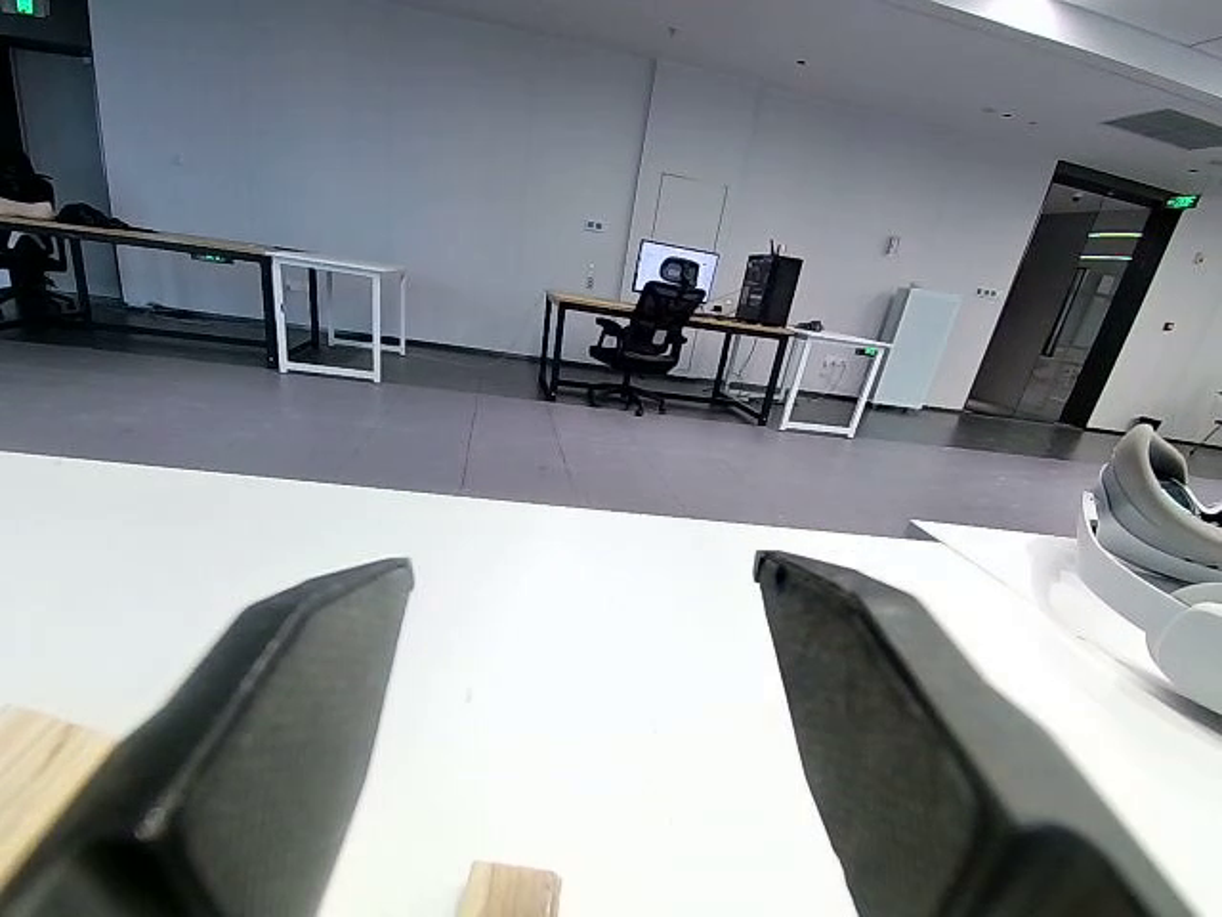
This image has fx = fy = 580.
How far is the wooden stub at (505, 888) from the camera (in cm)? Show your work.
True size: about 2.6 cm
Opposite edges: (463, 888), (560, 888)
Apparent size = 560 - 463 = 97 px
Distance = focal length * true size / apparent size = 580 * 2.6 / 97 = 15.5 cm
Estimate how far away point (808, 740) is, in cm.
8.2
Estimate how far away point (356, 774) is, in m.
0.082
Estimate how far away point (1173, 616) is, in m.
0.299
